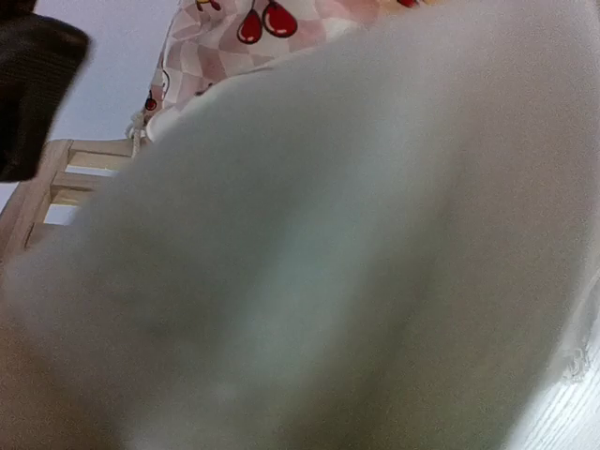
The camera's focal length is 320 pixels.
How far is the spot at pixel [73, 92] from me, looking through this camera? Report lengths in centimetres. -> 46.4 cm
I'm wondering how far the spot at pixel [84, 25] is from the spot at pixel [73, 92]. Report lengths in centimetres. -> 12.8 cm
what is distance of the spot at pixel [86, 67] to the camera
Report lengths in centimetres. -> 45.9 cm
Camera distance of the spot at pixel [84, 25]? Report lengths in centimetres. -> 42.3 cm
